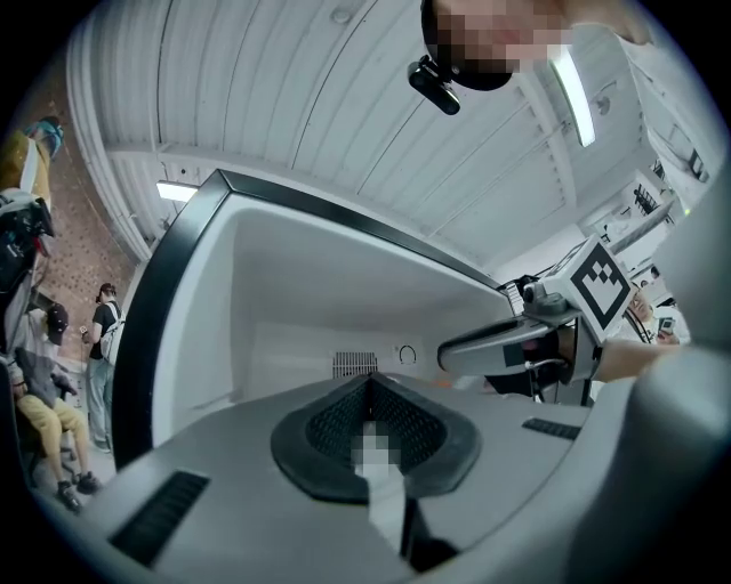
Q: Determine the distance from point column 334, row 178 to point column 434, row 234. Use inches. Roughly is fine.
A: 61 inches.
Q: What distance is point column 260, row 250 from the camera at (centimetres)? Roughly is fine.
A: 11 centimetres.
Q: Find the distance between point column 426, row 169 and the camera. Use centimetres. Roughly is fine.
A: 148 centimetres.
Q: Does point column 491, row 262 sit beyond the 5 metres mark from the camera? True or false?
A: False.
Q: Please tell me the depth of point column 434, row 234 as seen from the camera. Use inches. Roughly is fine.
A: 91 inches.
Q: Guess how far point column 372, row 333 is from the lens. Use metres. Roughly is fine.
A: 0.31 metres.
